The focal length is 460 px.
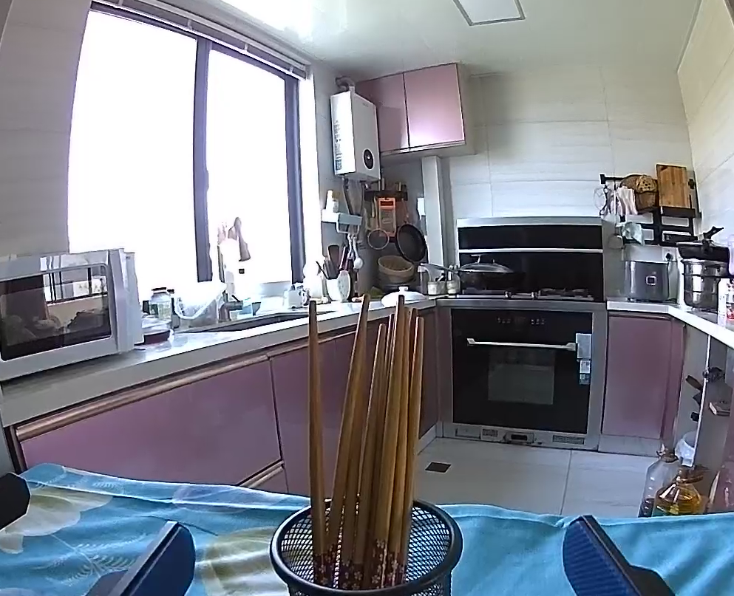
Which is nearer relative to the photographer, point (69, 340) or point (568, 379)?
point (69, 340)

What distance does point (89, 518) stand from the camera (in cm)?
36.7

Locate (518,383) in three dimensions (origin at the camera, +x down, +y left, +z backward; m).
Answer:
(0.435, -0.807, -2.292)

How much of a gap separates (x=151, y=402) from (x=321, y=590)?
83.7 cm

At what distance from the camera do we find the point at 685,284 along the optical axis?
170.7 cm

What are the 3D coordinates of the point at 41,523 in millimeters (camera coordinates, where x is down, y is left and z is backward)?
(215, 354, -348)

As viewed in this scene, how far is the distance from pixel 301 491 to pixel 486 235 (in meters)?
2.00

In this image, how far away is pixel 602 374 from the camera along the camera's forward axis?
81.10 inches

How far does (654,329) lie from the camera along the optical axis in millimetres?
1927

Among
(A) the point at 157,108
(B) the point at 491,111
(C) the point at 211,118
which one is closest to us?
(A) the point at 157,108

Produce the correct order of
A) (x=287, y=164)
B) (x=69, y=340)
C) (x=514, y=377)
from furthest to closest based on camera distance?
(x=287, y=164), (x=514, y=377), (x=69, y=340)

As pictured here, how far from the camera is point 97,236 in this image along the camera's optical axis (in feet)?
4.69

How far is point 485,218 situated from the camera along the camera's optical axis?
2.78m

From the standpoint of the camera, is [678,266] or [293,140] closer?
[678,266]

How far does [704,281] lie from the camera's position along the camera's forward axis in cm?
158.6

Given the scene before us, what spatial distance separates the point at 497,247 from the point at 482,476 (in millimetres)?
1407

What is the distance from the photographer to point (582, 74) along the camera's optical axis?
249.3 cm

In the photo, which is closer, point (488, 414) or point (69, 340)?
point (69, 340)

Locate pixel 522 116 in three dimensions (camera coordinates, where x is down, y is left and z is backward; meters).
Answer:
(-1.246, -0.988, -2.718)

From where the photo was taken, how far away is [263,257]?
2.39 m

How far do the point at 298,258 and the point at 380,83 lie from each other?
4.429 feet

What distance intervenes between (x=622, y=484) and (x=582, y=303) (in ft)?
2.95

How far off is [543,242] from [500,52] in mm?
1234
